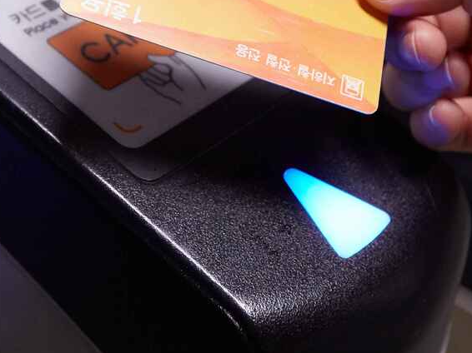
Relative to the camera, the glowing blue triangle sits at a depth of 43.9 cm.
